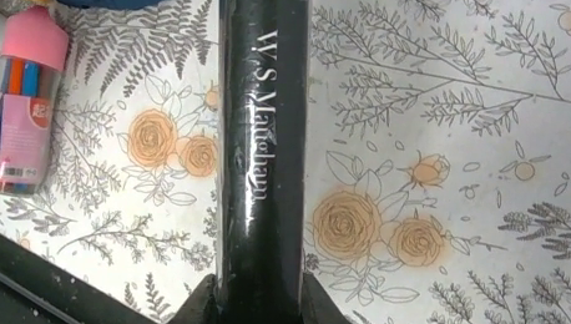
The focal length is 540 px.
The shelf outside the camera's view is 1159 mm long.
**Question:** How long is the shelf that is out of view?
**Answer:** The shelf is 1159 mm long.

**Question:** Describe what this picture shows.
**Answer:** A dark, book-like object with pale lettering stands upright in front of a patterned surface, with a container of pens at the left edge and black gripper tips at the bottom.

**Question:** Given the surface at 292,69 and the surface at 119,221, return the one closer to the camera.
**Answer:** Between the surface at 292,69 and the surface at 119,221, the one that comes first in depth is the surface at 292,69.

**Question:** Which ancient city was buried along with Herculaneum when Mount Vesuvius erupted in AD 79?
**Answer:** Pompeii was buried by the eruption.

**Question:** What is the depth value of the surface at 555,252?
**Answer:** The distance between the lens and the surface at 555,252 is 26.9 centimetres.

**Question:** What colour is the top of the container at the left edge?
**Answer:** Pink.

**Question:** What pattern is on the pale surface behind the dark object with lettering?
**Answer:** It has line-drawn roses, leaves and fern-like sprigs.

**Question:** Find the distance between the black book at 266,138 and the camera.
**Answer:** Seen from the camera, the black book at 266,138 lies at a depth of 10.3 centimetres.

